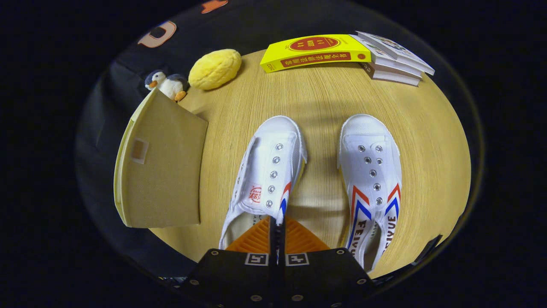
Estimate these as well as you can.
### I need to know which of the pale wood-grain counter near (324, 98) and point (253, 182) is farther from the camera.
pale wood-grain counter near (324, 98)

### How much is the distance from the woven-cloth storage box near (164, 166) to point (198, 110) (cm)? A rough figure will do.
25

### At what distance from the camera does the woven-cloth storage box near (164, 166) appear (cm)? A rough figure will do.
18

